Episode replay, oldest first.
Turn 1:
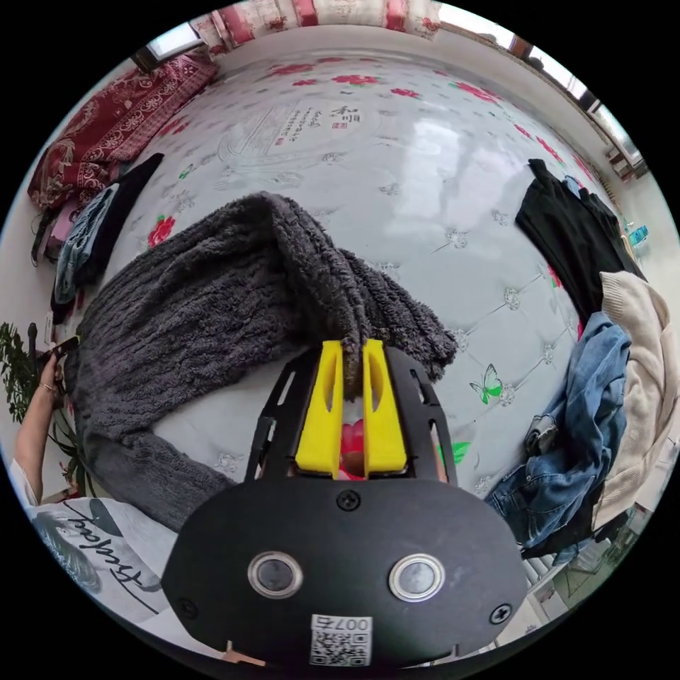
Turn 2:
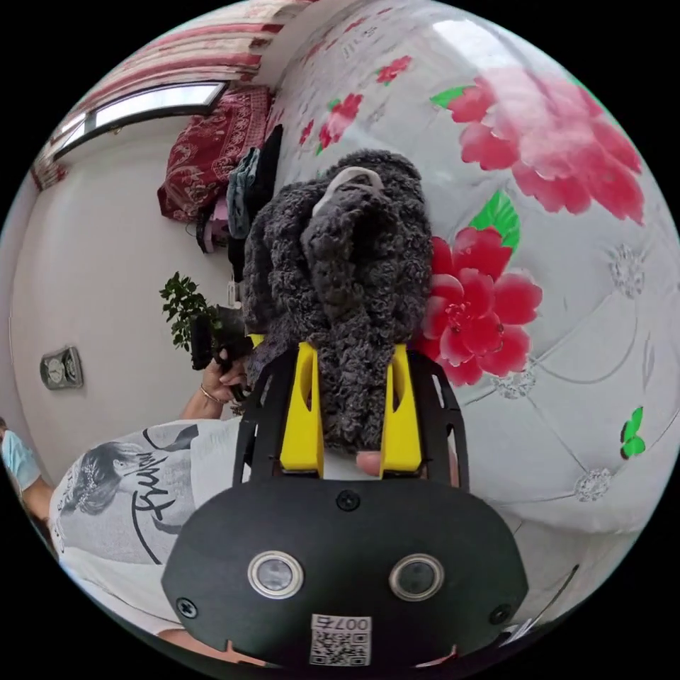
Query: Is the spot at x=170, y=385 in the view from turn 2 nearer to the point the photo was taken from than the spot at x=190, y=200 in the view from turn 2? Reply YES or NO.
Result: NO
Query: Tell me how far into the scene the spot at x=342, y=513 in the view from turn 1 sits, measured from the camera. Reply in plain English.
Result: 41 mm, roughly.
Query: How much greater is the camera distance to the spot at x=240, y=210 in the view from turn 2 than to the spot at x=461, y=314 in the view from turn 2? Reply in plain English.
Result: 381 mm behind.
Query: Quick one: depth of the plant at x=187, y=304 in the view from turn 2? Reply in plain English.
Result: Maybe 765 mm.
